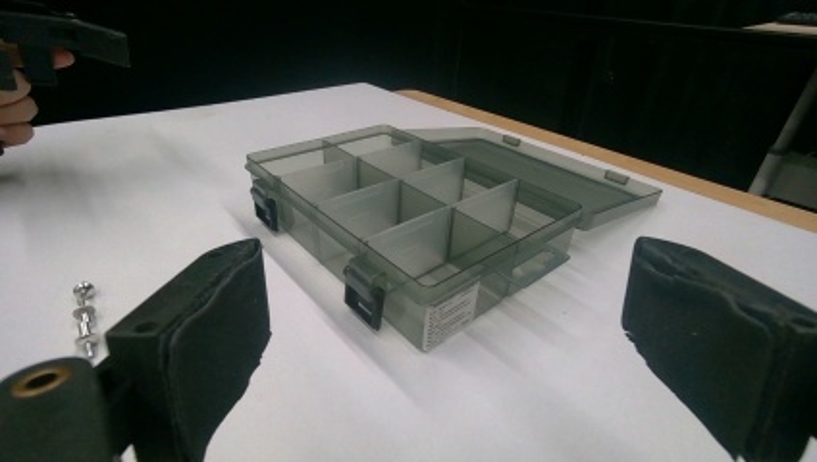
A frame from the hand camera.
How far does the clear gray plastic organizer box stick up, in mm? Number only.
45
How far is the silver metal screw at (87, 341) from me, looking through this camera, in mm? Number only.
199
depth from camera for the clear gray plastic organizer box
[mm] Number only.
236
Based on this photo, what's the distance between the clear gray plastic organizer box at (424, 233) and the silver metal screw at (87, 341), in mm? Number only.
175
